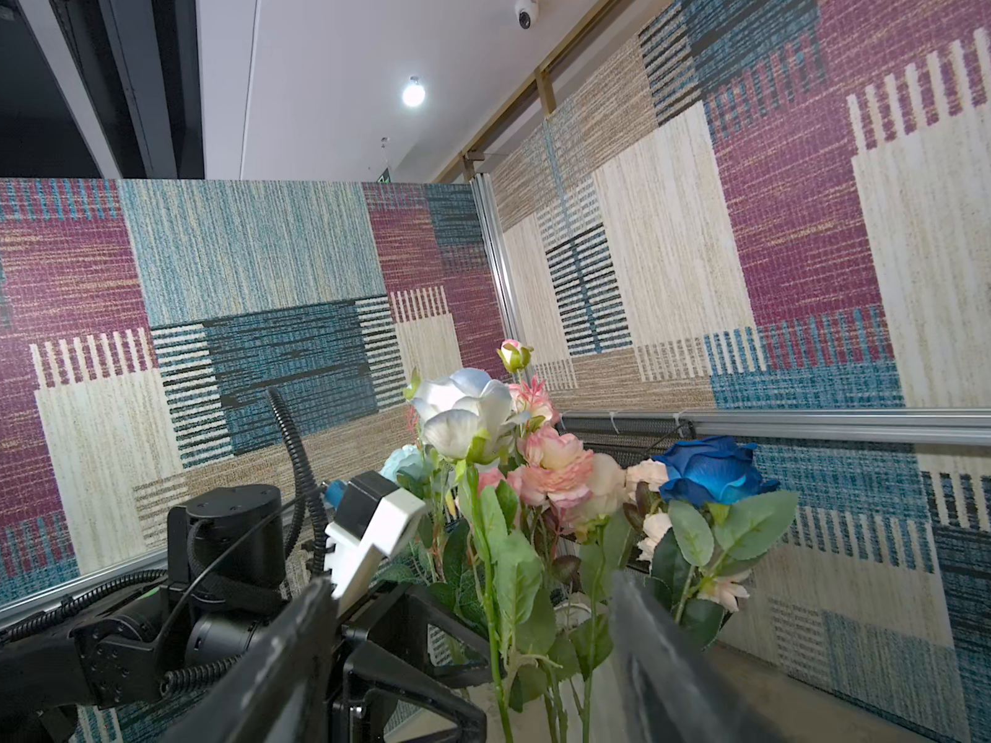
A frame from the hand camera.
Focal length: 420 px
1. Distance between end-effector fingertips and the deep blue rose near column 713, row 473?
From the fingertips, the distance to the deep blue rose near column 713, row 473 comes to 247 millimeters.
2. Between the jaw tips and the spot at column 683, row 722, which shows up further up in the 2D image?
In the 2D image, the jaw tips appear further up.
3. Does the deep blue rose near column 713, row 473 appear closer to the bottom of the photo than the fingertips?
No.
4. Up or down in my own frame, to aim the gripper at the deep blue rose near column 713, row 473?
To aim directly at the deep blue rose near column 713, row 473, the end effector must shift, in its own frame, down.
